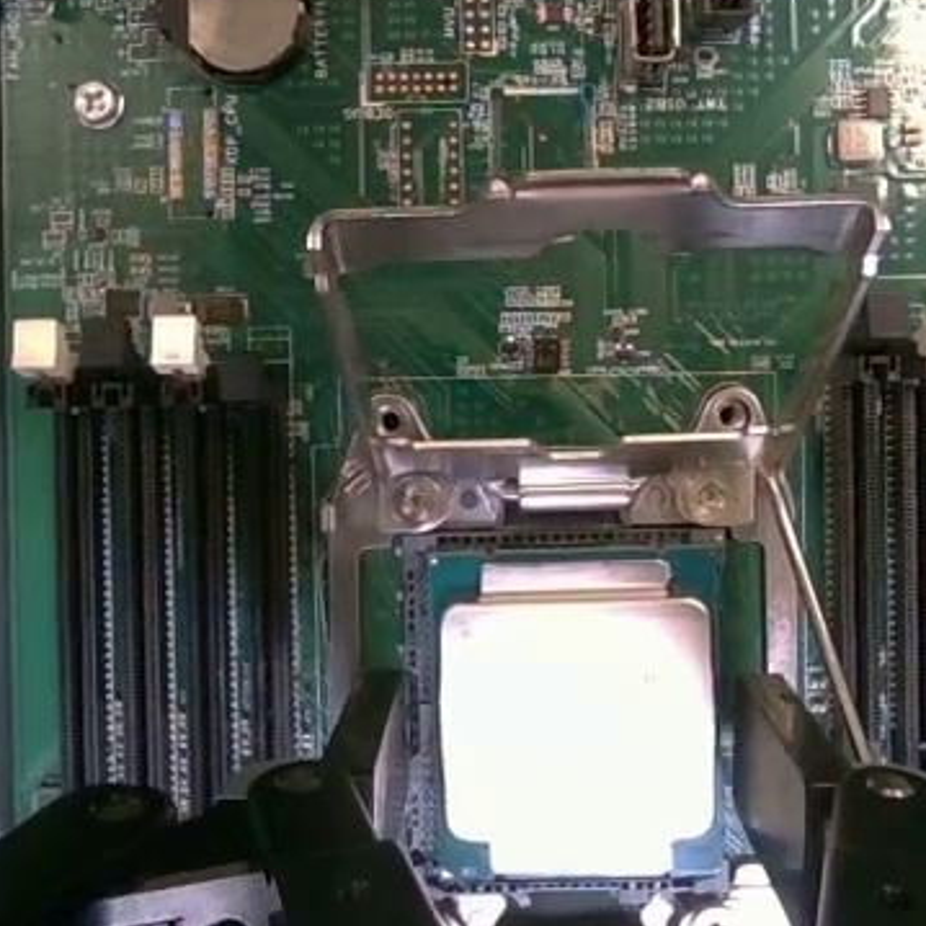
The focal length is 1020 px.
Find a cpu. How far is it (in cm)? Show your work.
Pixel: (579, 718)
Endpoints: (567, 552), (574, 879)
Size in pixels = sqrt((574 - 567)**2 + (879 - 552)**2) = 327 px
Real size ~ 5.2 cm
Depth = focal length * real size / size in pixels = 1020 * 5.2 / 327 = 16.2 cm
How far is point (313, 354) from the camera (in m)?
0.167
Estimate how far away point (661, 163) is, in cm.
16.7
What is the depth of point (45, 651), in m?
0.165
